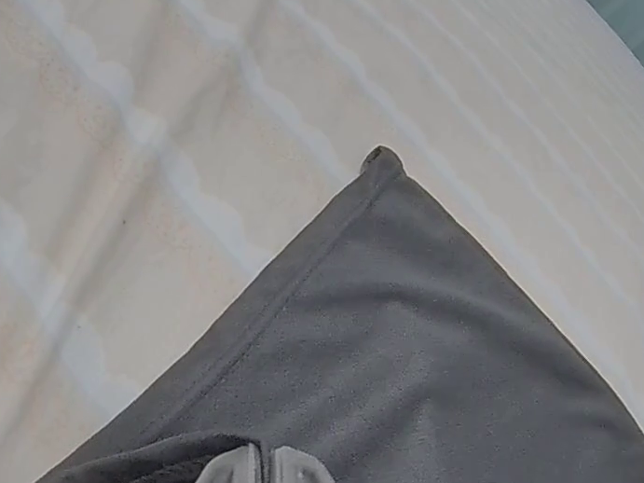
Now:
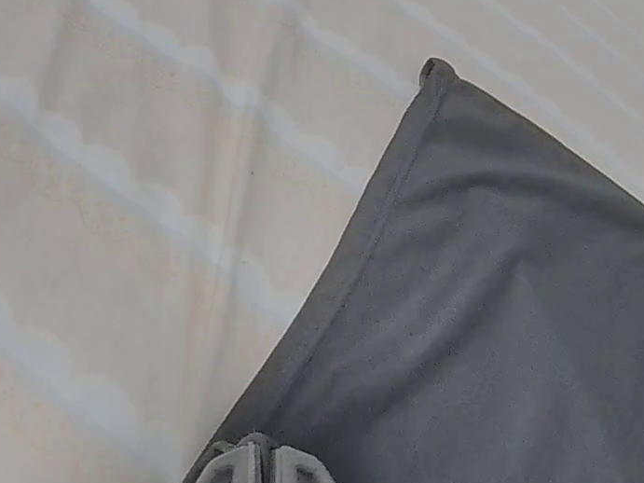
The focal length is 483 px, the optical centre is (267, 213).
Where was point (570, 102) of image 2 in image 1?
[524, 228]
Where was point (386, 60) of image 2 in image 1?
[329, 136]
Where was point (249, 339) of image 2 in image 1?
[56, 423]
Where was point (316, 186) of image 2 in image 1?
[199, 257]
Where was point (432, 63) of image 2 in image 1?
[380, 152]
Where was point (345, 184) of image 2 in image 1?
[236, 262]
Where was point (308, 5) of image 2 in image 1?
[259, 56]
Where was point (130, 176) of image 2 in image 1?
out of view
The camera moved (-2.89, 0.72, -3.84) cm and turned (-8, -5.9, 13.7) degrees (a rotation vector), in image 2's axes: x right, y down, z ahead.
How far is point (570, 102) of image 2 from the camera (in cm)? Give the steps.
Same point in image 1: (524, 228)
Lens distortion: too large to triangulate
Depth ≈ 31.8 cm
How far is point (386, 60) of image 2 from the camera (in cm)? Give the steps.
Same point in image 1: (329, 136)
Lens distortion: too large to triangulate
Depth ≈ 28.3 cm
